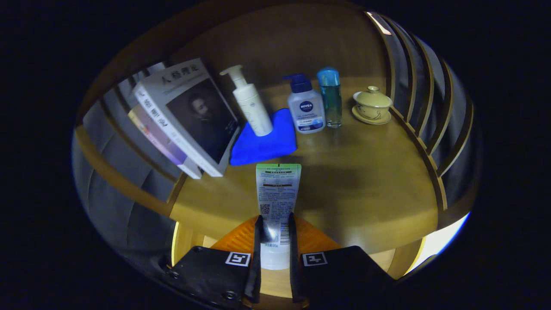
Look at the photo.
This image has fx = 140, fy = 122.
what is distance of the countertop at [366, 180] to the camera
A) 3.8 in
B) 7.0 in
B
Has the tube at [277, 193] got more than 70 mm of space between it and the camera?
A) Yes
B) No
A
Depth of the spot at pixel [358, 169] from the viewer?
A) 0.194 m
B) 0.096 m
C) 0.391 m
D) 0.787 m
A
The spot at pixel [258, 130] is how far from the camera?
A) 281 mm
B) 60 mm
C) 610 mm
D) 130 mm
A
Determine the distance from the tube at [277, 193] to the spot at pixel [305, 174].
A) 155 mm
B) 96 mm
B
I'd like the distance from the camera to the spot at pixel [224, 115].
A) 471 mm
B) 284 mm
B
